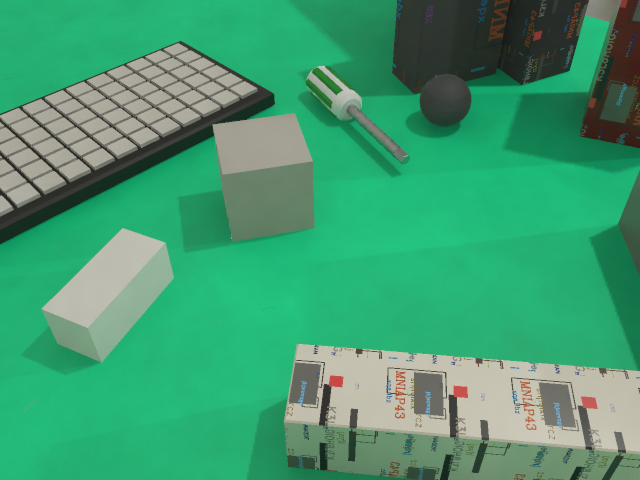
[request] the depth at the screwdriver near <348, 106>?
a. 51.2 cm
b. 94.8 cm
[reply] a.
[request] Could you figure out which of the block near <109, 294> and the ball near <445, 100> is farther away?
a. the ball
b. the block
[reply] a.
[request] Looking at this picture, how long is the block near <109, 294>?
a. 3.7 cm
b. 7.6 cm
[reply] b.
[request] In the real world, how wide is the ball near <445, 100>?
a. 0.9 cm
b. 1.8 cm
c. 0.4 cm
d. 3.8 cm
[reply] d.
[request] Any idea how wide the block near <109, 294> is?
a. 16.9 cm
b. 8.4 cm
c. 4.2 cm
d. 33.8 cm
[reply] c.
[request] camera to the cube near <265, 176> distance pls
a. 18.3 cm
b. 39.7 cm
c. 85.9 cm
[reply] b.
